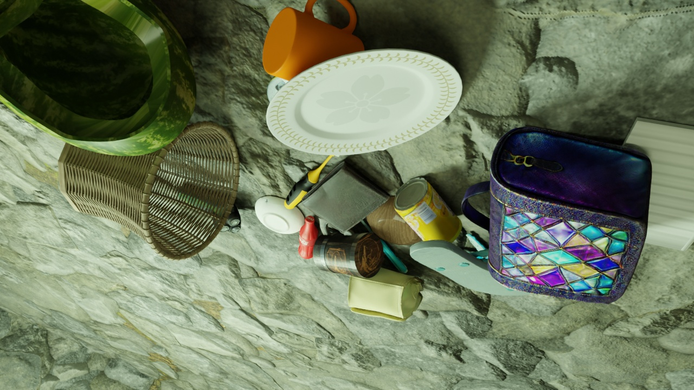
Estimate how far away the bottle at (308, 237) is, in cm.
96.4
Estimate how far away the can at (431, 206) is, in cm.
78.1
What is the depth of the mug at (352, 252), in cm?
91.1
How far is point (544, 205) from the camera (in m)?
0.599
